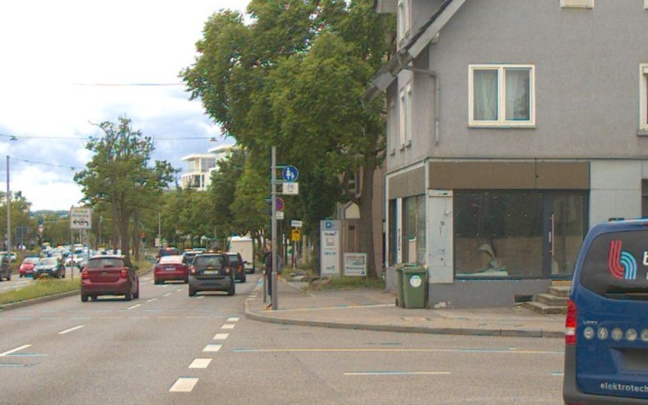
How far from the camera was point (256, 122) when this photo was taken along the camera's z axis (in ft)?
158

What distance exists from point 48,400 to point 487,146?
1995cm

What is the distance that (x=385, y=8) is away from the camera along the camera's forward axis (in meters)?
39.2

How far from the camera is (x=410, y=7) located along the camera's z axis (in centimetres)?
3620

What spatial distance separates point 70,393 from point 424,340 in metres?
9.92

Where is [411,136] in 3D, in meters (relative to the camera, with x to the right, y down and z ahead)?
(2.54, -1.82, 36.29)

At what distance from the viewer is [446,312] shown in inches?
1173

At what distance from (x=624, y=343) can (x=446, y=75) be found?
22.2m

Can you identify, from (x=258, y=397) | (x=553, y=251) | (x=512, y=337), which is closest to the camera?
(x=258, y=397)

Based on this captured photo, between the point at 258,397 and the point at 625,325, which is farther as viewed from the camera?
the point at 258,397

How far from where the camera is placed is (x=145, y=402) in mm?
12953

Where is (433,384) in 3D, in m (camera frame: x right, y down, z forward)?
(1.36, 2.14, 15.29)

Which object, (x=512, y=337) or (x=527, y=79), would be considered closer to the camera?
(x=512, y=337)

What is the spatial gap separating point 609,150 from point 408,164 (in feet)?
22.9

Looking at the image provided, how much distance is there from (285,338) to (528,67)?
38.3 ft

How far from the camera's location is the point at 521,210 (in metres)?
38.2

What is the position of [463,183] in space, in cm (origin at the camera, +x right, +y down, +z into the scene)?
(349, -43, 3123)

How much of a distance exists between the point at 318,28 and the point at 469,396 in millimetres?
35257

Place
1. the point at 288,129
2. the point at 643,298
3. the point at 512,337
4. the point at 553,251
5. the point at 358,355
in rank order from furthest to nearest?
the point at 288,129
the point at 553,251
the point at 512,337
the point at 358,355
the point at 643,298

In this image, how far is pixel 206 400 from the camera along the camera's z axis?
42.7 ft

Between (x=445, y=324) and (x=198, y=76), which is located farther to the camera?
(x=198, y=76)

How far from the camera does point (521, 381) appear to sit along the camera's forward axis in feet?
53.1

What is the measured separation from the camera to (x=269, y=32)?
49.2 meters
